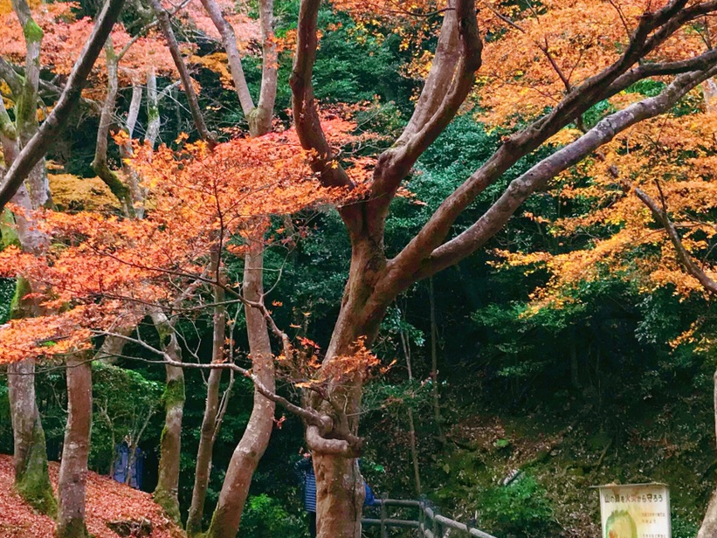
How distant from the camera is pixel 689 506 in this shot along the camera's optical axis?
15838mm

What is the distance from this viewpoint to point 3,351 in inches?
282

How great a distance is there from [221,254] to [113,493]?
702 cm

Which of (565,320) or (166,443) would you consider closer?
(166,443)

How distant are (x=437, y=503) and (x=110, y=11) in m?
15.1

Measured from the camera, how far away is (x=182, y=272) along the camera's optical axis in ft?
23.4

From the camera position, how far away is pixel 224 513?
8588 millimetres

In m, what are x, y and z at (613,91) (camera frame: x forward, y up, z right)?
(6.10, 1.09, 1.57)

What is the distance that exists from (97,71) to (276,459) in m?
8.55

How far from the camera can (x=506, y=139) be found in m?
6.02

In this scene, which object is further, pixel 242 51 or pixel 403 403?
pixel 403 403

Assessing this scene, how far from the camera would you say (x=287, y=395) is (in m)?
13.2

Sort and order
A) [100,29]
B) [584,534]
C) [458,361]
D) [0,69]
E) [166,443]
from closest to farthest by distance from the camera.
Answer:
[100,29] < [0,69] < [166,443] < [584,534] < [458,361]

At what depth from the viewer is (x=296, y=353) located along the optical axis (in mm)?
9235

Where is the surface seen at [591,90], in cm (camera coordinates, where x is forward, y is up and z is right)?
(562, 101, 132)

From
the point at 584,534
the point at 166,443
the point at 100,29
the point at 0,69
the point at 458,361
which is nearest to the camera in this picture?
the point at 100,29

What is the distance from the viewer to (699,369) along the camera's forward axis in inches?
676

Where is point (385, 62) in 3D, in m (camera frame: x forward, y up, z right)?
(18.75, 3.93, 0.51)

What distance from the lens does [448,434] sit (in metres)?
18.9

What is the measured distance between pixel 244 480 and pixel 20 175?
4850 mm

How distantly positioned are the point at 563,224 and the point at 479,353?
7.16 metres

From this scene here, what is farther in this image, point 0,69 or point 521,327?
point 521,327

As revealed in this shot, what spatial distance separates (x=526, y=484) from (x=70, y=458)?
9.12 metres
